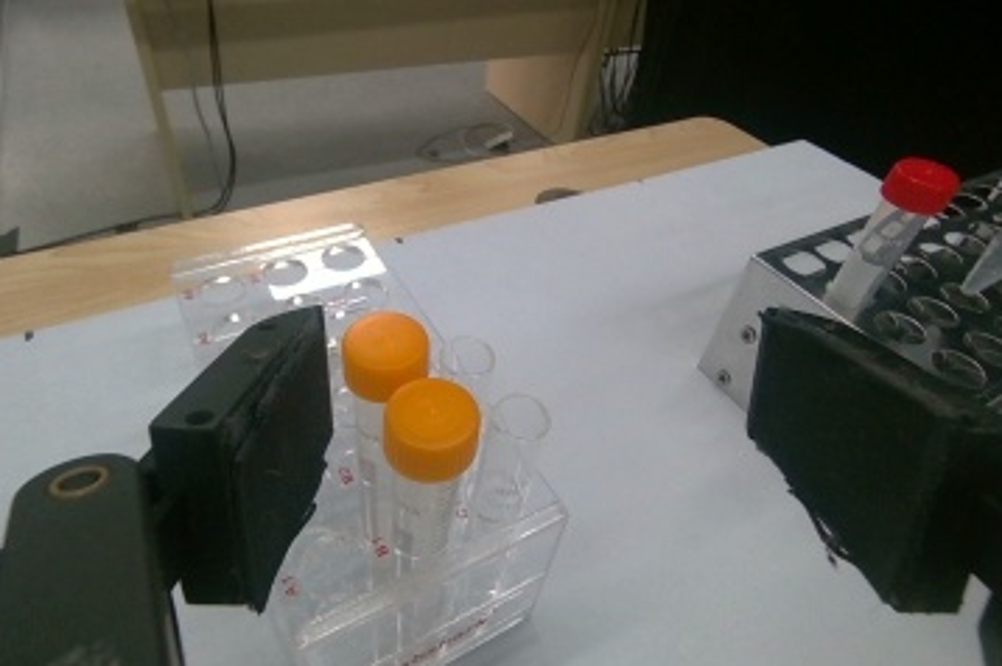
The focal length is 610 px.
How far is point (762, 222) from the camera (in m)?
0.433
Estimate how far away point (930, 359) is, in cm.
22.8
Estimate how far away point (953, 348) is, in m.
0.234
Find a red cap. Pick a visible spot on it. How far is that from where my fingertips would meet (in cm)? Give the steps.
Where the fingertips would meet: at (529, 376), depth ≈ 11.4 cm
Red cap: at (922, 183), depth ≈ 20.7 cm
Forward = object depth − fingertip depth = 20.7 − 11.4 = 9.3 cm
Right of the fingertips ≈ 14.3 cm
Down from the fingertips ≈ -6.0 cm
Straight-line distance = √(forward² + right² + down²) = √(9.3² + 14.3² + (-6.0)²) = 18.1 cm
